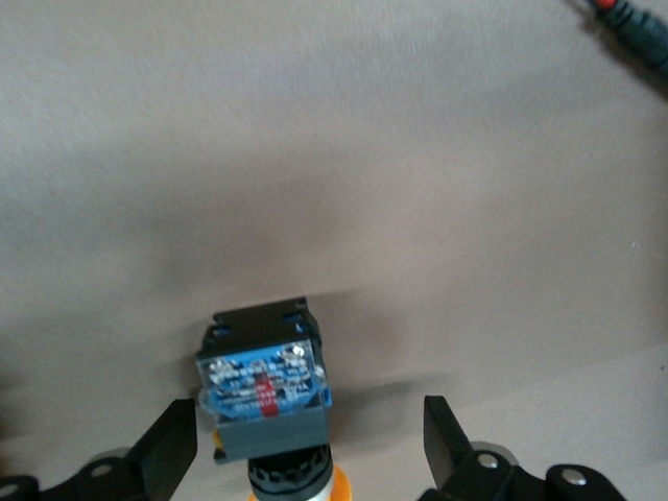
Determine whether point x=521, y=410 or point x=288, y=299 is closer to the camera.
Closer: point x=288, y=299
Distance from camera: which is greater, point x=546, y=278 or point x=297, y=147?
Point x=546, y=278, it's more distant.
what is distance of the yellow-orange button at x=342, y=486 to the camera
The camera is 150 millimetres from the yellow-orange button at x=342, y=486.
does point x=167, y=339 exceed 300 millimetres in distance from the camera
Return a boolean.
false
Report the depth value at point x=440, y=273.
142 millimetres from the camera.
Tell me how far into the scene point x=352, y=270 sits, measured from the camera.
Roughly 137 millimetres.
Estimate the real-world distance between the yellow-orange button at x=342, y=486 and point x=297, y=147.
Straight line: 123 millimetres.
